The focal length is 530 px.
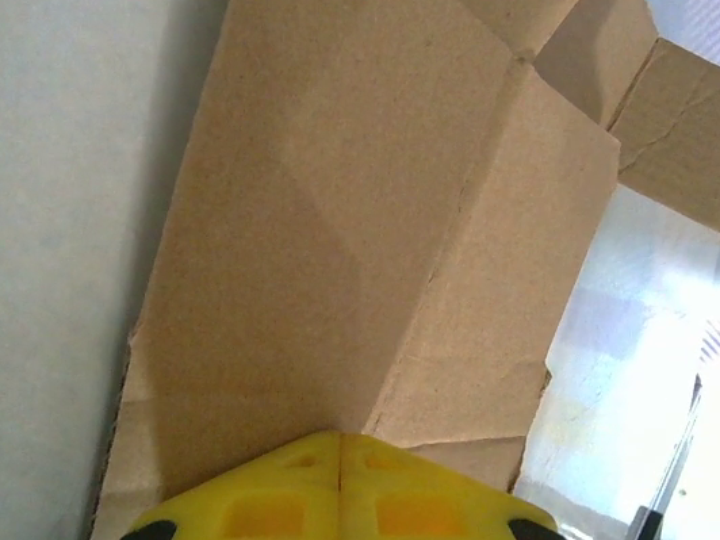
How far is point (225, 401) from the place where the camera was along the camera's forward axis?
7.4 cm

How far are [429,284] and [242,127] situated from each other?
0.05m

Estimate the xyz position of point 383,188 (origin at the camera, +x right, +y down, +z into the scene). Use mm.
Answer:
(4, -13, 84)

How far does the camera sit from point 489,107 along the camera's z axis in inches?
3.74

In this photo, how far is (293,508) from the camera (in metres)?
0.07

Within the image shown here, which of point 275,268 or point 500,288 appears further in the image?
point 500,288

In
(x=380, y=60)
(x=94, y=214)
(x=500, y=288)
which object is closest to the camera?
(x=94, y=214)

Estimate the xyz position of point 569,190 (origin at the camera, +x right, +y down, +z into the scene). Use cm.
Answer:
(4.8, -1.8, 12.3)

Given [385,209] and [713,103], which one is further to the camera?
[713,103]

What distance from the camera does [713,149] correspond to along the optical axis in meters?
0.15

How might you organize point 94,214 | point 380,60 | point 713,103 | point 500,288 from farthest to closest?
point 713,103, point 500,288, point 380,60, point 94,214

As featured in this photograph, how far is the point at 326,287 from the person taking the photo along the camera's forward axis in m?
0.08

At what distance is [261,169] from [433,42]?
0.04 meters

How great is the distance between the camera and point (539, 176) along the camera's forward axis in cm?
11.4

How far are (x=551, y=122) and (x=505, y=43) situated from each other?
0.078 feet

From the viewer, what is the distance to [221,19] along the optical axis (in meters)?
0.06

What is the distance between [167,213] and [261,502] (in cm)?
4.0

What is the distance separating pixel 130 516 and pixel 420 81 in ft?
0.24

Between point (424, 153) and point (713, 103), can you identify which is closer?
point (424, 153)

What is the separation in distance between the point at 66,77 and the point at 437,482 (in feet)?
0.22

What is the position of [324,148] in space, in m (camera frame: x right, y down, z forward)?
(-0.005, -0.017, 0.073)

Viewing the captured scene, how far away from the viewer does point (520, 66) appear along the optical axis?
9.7cm

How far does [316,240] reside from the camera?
0.254ft
